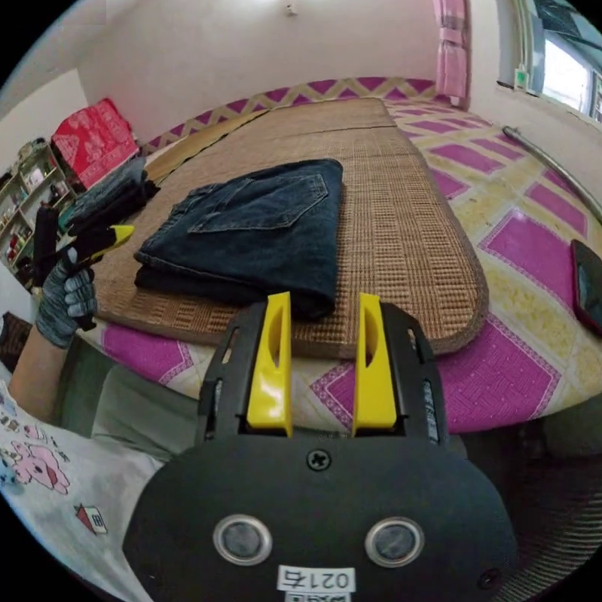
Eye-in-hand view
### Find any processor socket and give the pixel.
not visible

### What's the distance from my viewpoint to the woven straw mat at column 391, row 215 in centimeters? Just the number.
34.4

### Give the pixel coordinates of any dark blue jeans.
column 255, row 233

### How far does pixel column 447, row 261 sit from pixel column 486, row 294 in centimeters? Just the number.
7.5

